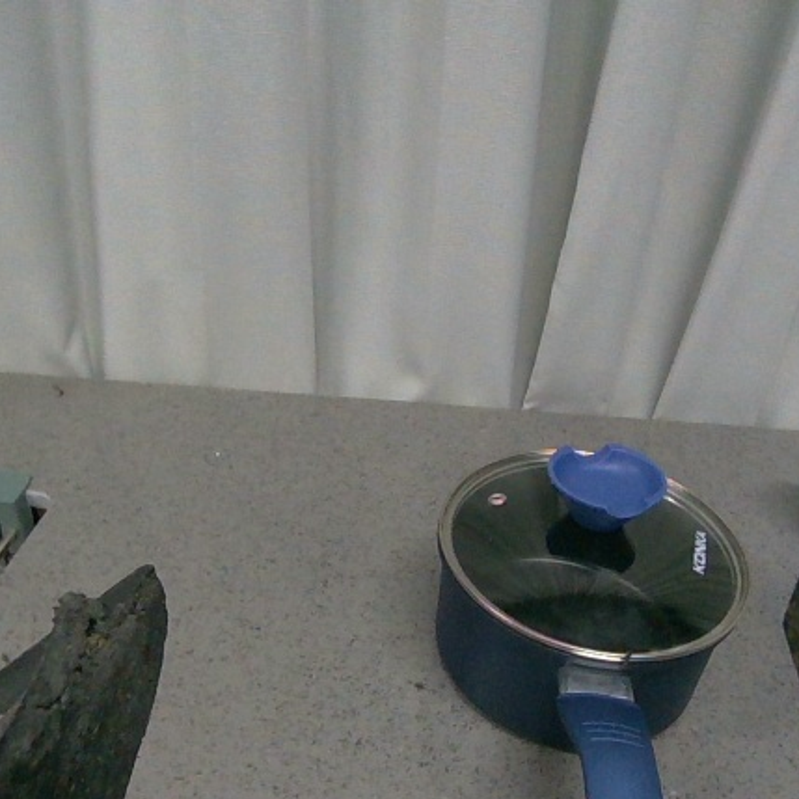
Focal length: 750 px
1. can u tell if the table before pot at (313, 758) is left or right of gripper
left
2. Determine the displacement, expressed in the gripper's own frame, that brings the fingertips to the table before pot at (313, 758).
left 2.2 in, down 10.2 in and forward 6.9 in
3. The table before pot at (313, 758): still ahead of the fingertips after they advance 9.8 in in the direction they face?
no
